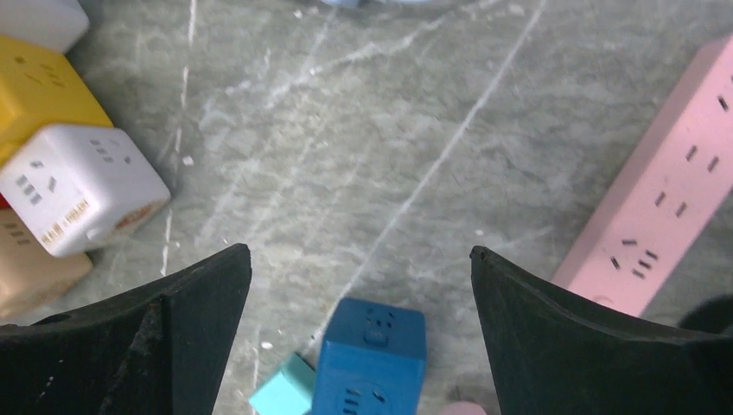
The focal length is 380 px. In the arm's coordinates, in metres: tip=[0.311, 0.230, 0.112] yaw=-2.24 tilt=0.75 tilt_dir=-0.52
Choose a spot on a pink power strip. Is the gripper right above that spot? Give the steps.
Pink power strip: at (670, 188)
Going straight down, the gripper lands at: (386, 213)
Offset right in the picture: about 0.158 m
Offset up in the picture: about 0.021 m
Picture right, in the arm's axes = (cos(yaw), sin(yaw)) = (cos(-2.24), sin(-2.24)) = (-0.620, -0.784)
Picture up, in the arm's axes = (-sin(yaw), cos(yaw)) = (0.784, -0.620)
Move = offset right * picture right + offset up * picture up = 0.158 * (-0.620, -0.784) + 0.021 * (0.784, -0.620) = (-0.081, -0.137) m
Target = tip + move = (0.311, 0.230) + (-0.081, -0.137) = (0.230, 0.093) m
Distance to move = sqrt((-0.081)^2 + (-0.137)^2) = 0.159 m
Lined up (within 0.02 m)? 0.159 >= 0.02, so no
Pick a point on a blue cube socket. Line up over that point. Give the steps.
Blue cube socket: at (370, 373)
Going straight down, the gripper lands at: (386, 213)
Offset right in the picture: about -0.002 m
Offset up in the picture: about -0.079 m
Picture right, in the arm's axes = (cos(yaw), sin(yaw)) = (cos(-2.24), sin(-2.24)) = (-0.620, -0.784)
Picture up, in the arm's axes = (-sin(yaw), cos(yaw)) = (0.784, -0.620)
Move = offset right * picture right + offset up * picture up = -0.002 * (-0.620, -0.784) + (-0.079) * (0.784, -0.620) = (-0.061, 0.051) m
Target = tip + move = (0.311, 0.230) + (-0.061, 0.051) = (0.250, 0.281) m
Distance to move = sqrt((-0.061)^2 + 0.051^2) = 0.080 m
Lined up before the move (within 0.02 m)? 0.080 >= 0.02, so no
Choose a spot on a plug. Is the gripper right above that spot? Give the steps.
Plug: at (82, 186)
Going straight down, the gripper lands at: (386, 213)
Offset right in the picture: about -0.160 m
Offset up in the picture: about 0.022 m
Picture right, in the arm's axes = (cos(yaw), sin(yaw)) = (cos(-2.24), sin(-2.24)) = (-0.620, -0.784)
Picture up, in the arm's axes = (-sin(yaw), cos(yaw)) = (0.784, -0.620)
Move = offset right * picture right + offset up * picture up = -0.160 * (-0.620, -0.784) + 0.022 * (0.784, -0.620) = (0.116, 0.112) m
Target = tip + move = (0.311, 0.230) + (0.116, 0.112) = (0.427, 0.342) m
Distance to move = sqrt(0.116^2 + 0.112^2) = 0.161 m
Lined up (within 0.02 m)? 0.161 >= 0.02, so no
